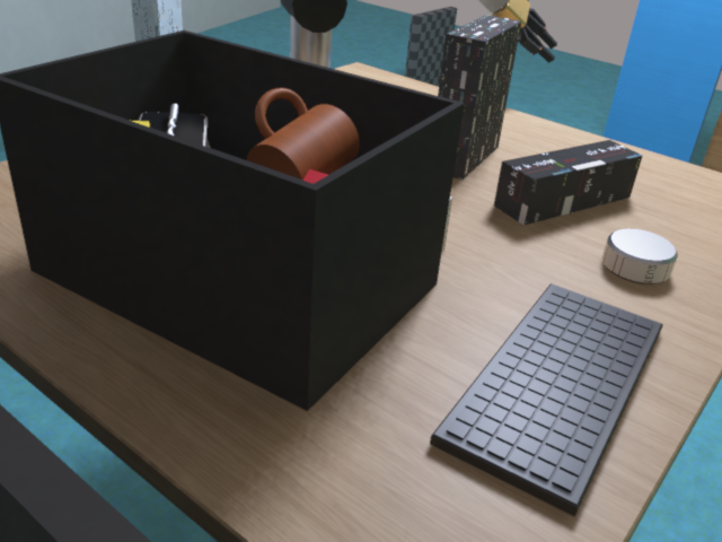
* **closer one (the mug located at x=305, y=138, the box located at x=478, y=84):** The mug.
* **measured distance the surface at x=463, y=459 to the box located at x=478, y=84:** 59.4 centimetres.
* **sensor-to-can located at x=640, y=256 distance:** 84.3 centimetres.
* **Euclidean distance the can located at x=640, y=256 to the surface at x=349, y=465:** 46.9 centimetres.
